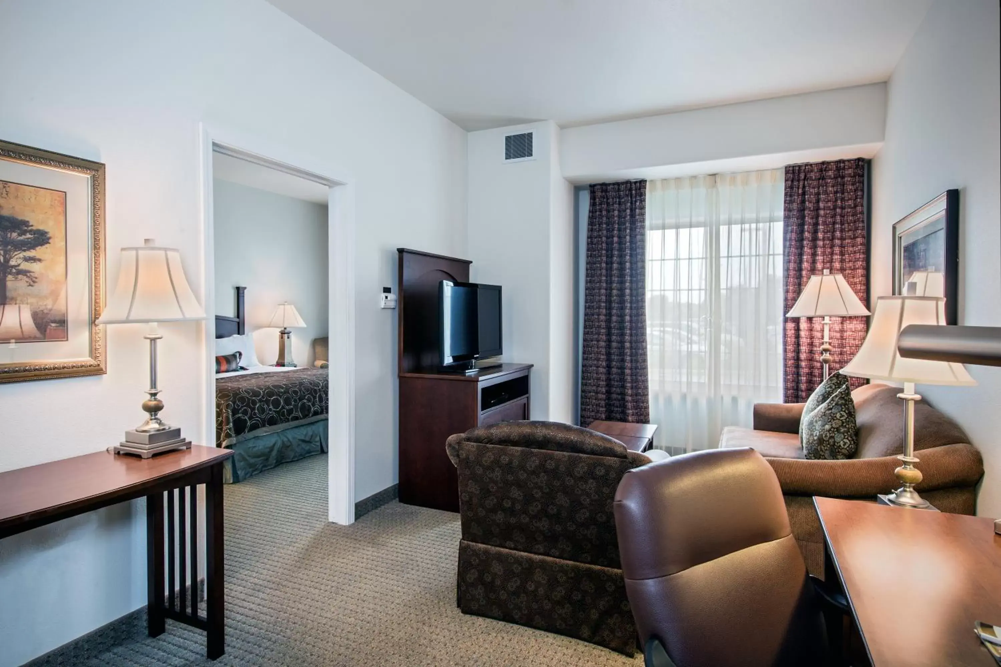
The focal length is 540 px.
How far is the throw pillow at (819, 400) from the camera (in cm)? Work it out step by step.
Edges: (799, 425), (847, 377)
Actual size ≈ 37.6 cm
Size in the image = √((847 - 799)² + (425 - 377)²) = 68 px
Depth = focal length · actual size / size in the image = 540 · 37.6 / 68 = 298.6 cm
